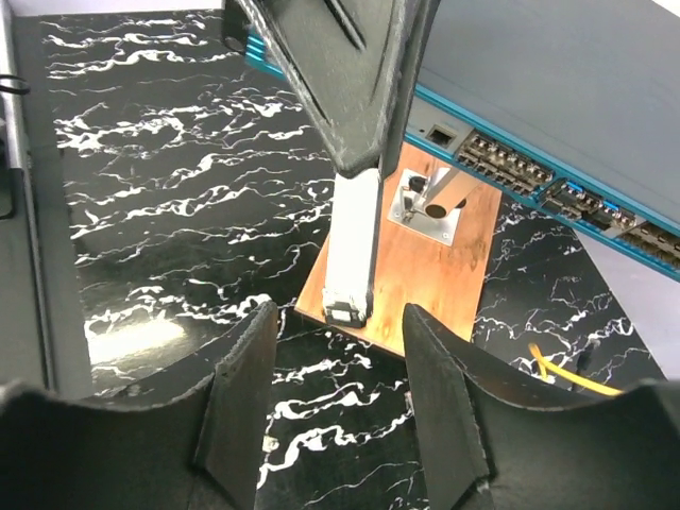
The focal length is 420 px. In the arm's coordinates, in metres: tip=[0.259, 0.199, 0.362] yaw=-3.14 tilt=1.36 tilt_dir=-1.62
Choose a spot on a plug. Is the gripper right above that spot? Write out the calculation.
Plug: at (351, 250)
Where the gripper would land: (339, 313)
Offset right in the picture ≈ -0.004 m
Offset up in the picture ≈ 0.007 m
Picture right, in the arm's axes = (cos(yaw), sin(yaw)) = (cos(-3.14), sin(-3.14)) = (-1.000, -0.002)
Picture up, in the arm's axes = (-sin(yaw), cos(yaw)) = (0.002, -1.000)
Move = offset right × picture right + offset up × picture up = -0.004 × (-1.000, -0.002) + 0.007 × (0.002, -1.000) = (0.004, -0.007) m
Goal = tip + move = (0.259, 0.199) + (0.004, -0.007) = (0.263, 0.192) m
Length of the move = √(0.004² + (-0.007)²) = 0.008 m
Lined up (within 0.02 m)? 0.008 < 0.02, so yes
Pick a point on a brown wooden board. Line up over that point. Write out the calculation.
Brown wooden board: at (436, 276)
Where the gripper would land: (339, 313)
Offset right in the picture ≈ 0.210 m
Offset up in the picture ≈ 0.188 m
Picture right, in the arm's axes = (cos(yaw), sin(yaw)) = (cos(-3.14), sin(-3.14)) = (-1.000, -0.002)
Picture up, in the arm's axes = (-sin(yaw), cos(yaw)) = (0.002, -1.000)
Move = offset right × picture right + offset up × picture up = 0.210 × (-1.000, -0.002) + 0.188 × (0.002, -1.000) = (-0.210, -0.188) m
Goal = tip + move = (0.259, 0.199) + (-0.210, -0.188) = (0.049, 0.011) m
Length of the move = √((-0.210)² + (-0.188)²) = 0.282 m
Already lined up (within 0.02 m)? 0.282 ≥ 0.02, so no
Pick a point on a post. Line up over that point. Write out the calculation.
Post: at (430, 203)
Where the gripper would land: (339, 313)
Offset right in the picture ≈ 0.179 m
Offset up in the picture ≈ 0.257 m
Picture right, in the arm's axes = (cos(yaw), sin(yaw)) = (cos(-3.14), sin(-3.14)) = (-1.000, -0.002)
Picture up, in the arm's axes = (-sin(yaw), cos(yaw)) = (0.002, -1.000)
Move = offset right × picture right + offset up × picture up = 0.179 × (-1.000, -0.002) + 0.257 × (0.002, -1.000) = (-0.178, -0.257) m
Goal = tip + move = (0.259, 0.199) + (-0.178, -0.257) = (0.081, -0.058) m
Length of the move = √((-0.178)² + (-0.257)²) = 0.313 m
Already lined up (within 0.02 m)? 0.313 ≥ 0.02, so no
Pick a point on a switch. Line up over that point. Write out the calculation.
Switch: at (553, 74)
Where the gripper would land: (339, 313)
Offset right in the picture ≈ 0.162 m
Offset up in the picture ≈ 0.202 m
Picture right, in the arm's axes = (cos(yaw), sin(yaw)) = (cos(-3.14), sin(-3.14)) = (-1.000, -0.002)
Picture up, in the arm's axes = (-sin(yaw), cos(yaw)) = (0.002, -1.000)
Move = offset right × picture right + offset up × picture up = 0.162 × (-1.000, -0.002) + 0.202 × (0.002, -1.000) = (-0.162, -0.202) m
Goal = tip + move = (0.259, 0.199) + (-0.162, -0.202) = (0.097, -0.003) m
Length of the move = √((-0.162)² + (-0.202)²) = 0.259 m
Already lined up (within 0.02 m)? 0.259 ≥ 0.02, so no
